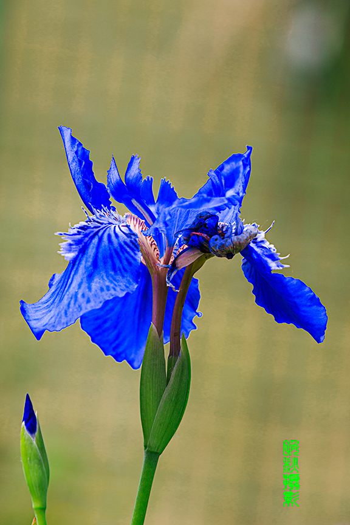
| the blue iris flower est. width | 9.6 centimetres. |
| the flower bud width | 0.9 centimetres. |
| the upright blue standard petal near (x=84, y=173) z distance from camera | 23.8 centimetres. |
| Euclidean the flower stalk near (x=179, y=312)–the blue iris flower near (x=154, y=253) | 2.7 centimetres. |
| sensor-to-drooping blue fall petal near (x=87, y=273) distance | 22.0 centimetres. |
